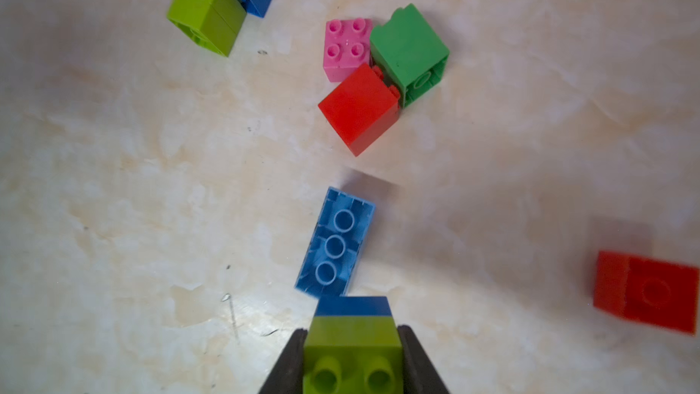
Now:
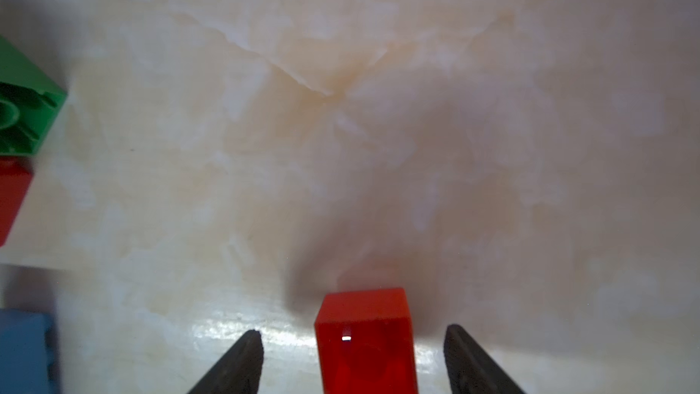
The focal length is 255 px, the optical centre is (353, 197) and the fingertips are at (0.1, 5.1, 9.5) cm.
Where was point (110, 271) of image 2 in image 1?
[427, 193]
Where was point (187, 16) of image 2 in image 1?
[538, 59]
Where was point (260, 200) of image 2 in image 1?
[556, 177]
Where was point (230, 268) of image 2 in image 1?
[520, 216]
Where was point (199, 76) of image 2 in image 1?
[535, 93]
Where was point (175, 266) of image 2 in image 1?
[478, 203]
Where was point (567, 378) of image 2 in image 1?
out of view
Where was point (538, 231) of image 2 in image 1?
out of view
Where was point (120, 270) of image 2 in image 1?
[435, 194]
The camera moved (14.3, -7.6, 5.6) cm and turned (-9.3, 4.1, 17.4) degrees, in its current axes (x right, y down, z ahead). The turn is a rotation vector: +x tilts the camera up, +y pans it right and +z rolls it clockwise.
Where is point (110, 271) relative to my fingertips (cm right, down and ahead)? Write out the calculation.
Same point in image 1: (427, 193)
Lens distortion: small
Corrected for the turn = (427, 193) rotated by (9.3, -4.1, -17.4) degrees = (398, 133)
Disparity in x = 398 - 110 = 288 px
Pixels from centre = 398 - 353 = 45 px
Depth = (focal length * move right - pixels from centre * move ahead) / disparity = (255 * 14.3 - 45 * 5.6) / 288 = (3646.5 - 252) / 288 = 3394.5 / 288 = 11.8 cm
Right of the camera: about -11.2 cm
Down from the camera: about 3.2 cm
Offset = (right, down, depth) - fingertips = (-11.2, 3.2, 11.8) - (0.1, 5.1, 9.5) = (-11.3, -1.9, 2.3) cm
Between the fingers? no
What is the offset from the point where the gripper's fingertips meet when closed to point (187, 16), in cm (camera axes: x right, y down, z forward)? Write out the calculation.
Same point in image 1: (538, 59)
Lens distortion: small
Corrected for the turn = (538, 59) rotated by (9.3, -4.1, -17.4) degrees = (474, -45)
Disparity in x = 474 - 187 = 287 px
Pixels from centre = 474 - 353 = 121 px
Depth = (focal length * move right - pixels from centre * move ahead) / disparity = (255 * 14.3 - 121 * 5.6) / 287 = (3646.5 - 677.6) / 287 = 2968.9 / 287 = 10.3 cm
Right of the camera: about -6.7 cm
Down from the camera: about -6.8 cm
Offset = (right, down, depth) - fingertips = (-6.7, -6.8, 10.3) - (0.1, 5.1, 9.5) = (-6.8, -11.9, 0.8) cm
Between the fingers? no
